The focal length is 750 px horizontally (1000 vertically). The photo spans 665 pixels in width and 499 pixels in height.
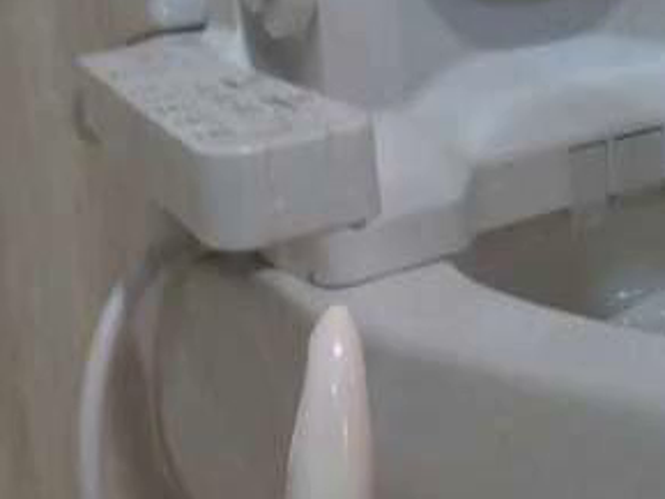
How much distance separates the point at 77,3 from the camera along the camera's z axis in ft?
2.092

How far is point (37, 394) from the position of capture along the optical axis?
24.53 inches

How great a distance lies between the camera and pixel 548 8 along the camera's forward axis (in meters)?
0.464

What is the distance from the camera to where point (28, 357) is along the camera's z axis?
2.035ft

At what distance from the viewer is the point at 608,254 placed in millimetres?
511

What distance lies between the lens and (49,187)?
2.061 ft

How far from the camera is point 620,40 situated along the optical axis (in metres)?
0.480
